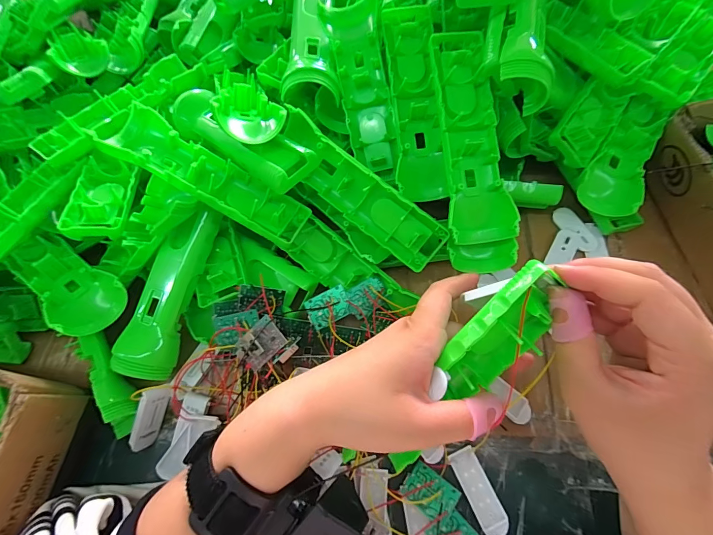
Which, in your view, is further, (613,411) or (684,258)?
(684,258)

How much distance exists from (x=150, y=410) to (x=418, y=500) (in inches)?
8.25

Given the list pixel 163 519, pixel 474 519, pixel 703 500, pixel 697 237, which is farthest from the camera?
pixel 697 237

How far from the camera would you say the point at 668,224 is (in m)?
0.313

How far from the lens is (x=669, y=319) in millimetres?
144

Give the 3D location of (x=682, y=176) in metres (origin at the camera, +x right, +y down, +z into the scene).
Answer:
(0.281, -0.078, 0.289)

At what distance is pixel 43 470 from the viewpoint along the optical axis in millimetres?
248

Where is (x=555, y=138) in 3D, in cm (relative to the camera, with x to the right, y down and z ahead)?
(16.7, -10.8, 28.2)

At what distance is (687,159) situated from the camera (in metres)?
0.278

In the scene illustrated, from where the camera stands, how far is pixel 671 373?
0.146 metres

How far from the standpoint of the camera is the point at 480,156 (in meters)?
0.267

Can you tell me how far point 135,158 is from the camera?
25.0 cm

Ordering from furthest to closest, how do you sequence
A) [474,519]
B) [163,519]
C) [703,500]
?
1. [474,519]
2. [163,519]
3. [703,500]

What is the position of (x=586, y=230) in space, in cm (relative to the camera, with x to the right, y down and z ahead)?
(21.4, -3.5, 31.6)

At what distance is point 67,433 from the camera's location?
265 mm

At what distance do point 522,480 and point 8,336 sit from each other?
0.438 metres

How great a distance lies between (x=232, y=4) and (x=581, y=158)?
370mm

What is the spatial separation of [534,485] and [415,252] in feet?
0.642

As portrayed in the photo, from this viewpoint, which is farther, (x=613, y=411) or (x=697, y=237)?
(x=697, y=237)

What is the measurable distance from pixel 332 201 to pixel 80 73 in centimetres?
30.1

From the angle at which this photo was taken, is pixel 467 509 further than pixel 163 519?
Yes

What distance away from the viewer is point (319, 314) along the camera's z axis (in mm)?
283

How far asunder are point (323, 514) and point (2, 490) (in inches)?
7.93
